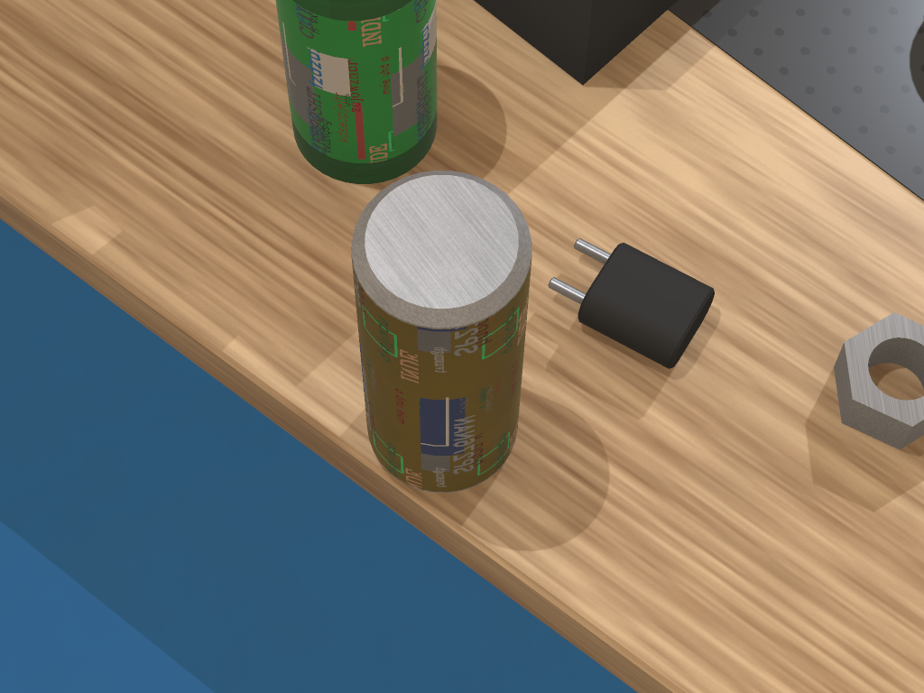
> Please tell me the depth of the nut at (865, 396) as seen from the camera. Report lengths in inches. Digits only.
25.8
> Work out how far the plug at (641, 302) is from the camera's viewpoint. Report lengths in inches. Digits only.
26.4
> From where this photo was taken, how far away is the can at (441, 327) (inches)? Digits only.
21.4
